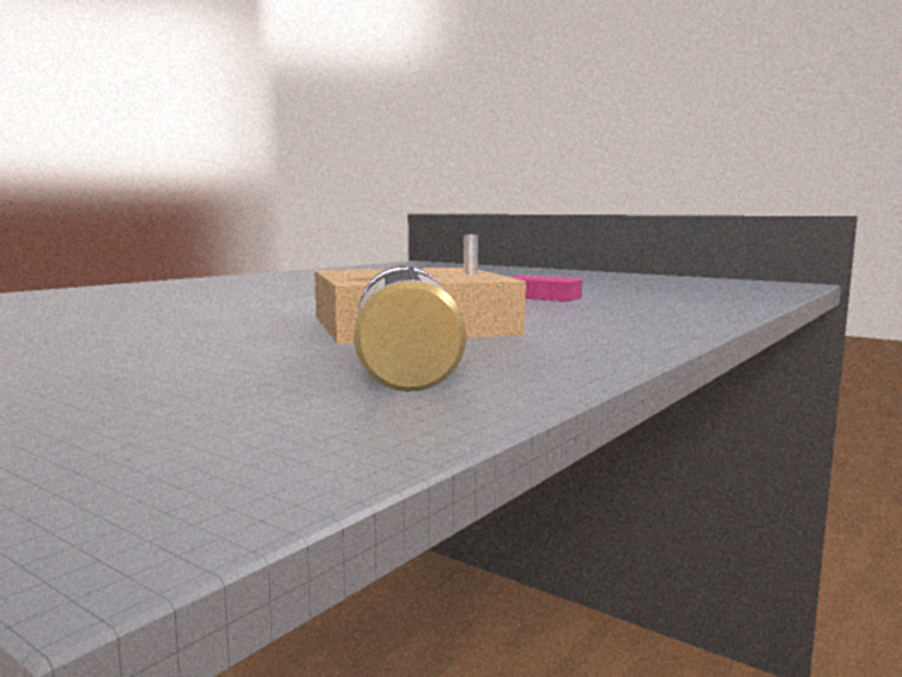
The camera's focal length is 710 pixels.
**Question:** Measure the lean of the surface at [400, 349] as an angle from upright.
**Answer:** ~0 deg

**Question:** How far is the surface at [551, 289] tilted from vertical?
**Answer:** ~0 deg

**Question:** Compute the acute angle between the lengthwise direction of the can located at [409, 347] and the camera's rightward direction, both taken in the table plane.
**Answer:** ~84 deg

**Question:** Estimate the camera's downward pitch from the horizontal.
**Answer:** ~10 deg

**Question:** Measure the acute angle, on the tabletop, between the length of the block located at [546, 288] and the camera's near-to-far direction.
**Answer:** ~58 deg

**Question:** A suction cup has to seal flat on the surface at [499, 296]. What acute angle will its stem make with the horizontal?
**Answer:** ~0 deg

